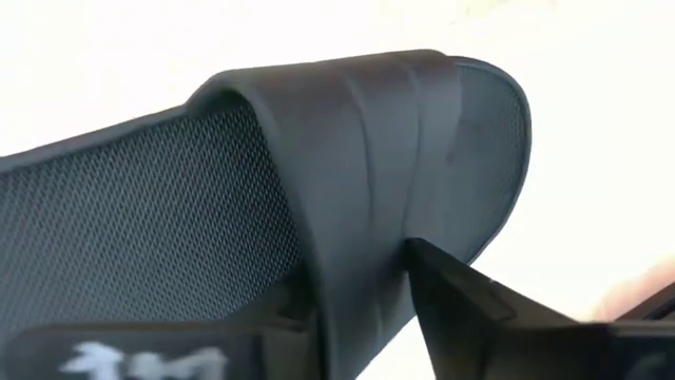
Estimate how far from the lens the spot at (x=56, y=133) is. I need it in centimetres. 11.7 cm.
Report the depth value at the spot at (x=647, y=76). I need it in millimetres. 174 mm.
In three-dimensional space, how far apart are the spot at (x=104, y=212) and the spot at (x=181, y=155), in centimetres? 2.7 cm.
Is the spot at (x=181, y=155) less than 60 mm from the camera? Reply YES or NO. NO.
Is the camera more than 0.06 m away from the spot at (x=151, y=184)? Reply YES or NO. YES.
